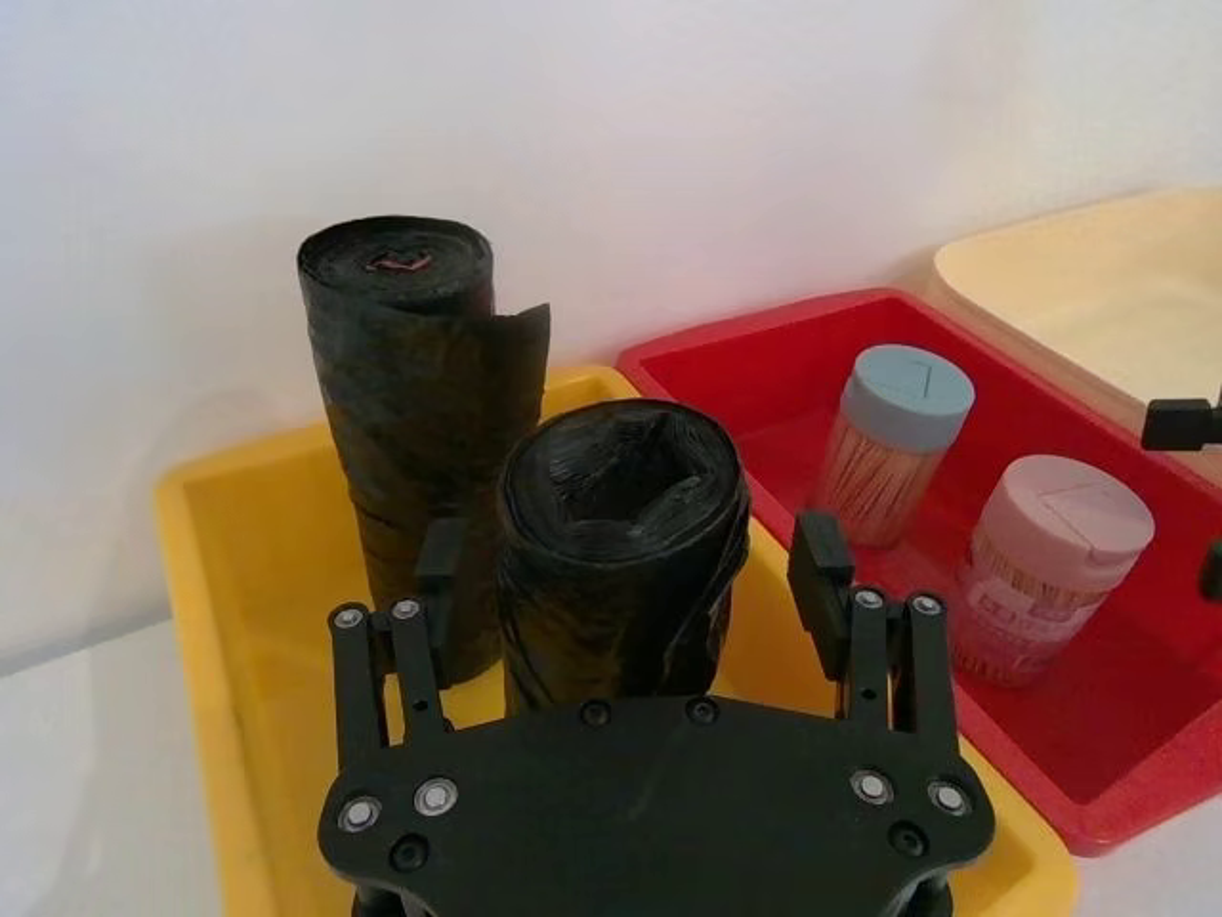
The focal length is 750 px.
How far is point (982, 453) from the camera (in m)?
0.375
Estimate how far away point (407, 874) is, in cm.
9.9
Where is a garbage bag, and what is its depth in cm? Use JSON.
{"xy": [621, 554], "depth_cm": 11.7}
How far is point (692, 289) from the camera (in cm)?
36.0
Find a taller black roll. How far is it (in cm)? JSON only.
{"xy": [411, 383], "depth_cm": 18.0}
